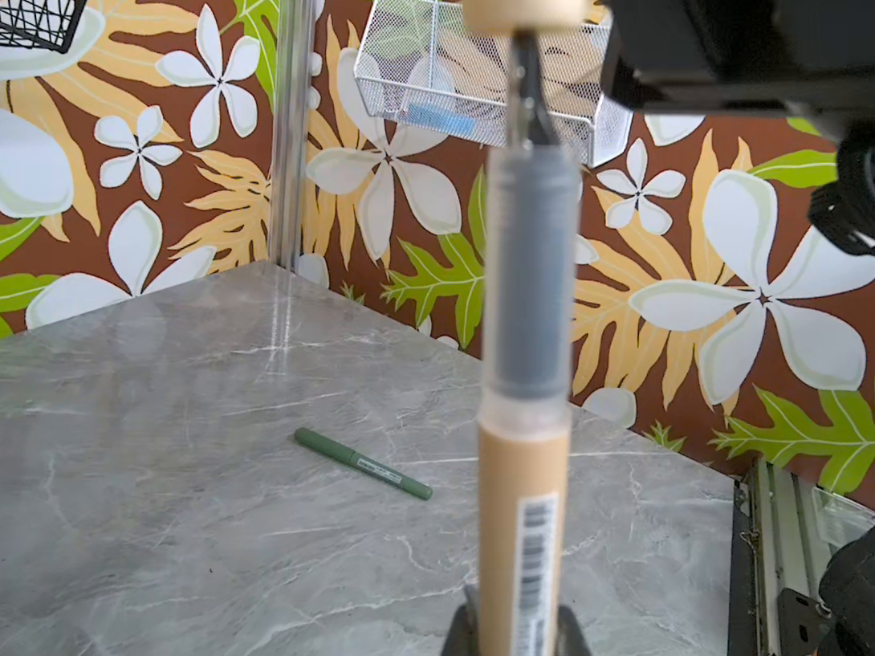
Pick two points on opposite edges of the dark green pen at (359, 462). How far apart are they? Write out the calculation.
Real size ≈ 13.9 cm
Endpoints: (295, 432), (431, 495)
Size in the image = √((431 − 295)² + (495 − 432)²) = 150 px
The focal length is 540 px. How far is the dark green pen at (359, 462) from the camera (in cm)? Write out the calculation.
Depth = focal length × real size / size in the image = 540 × 13.9 / 150 = 50.0 cm
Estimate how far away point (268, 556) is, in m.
0.397
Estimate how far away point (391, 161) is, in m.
0.736
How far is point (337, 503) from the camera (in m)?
0.453
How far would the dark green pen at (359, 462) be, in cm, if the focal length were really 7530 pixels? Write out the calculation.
Depth = focal length × real size / size in the image = 7530 × 13.9 / 150 = 697.8 cm
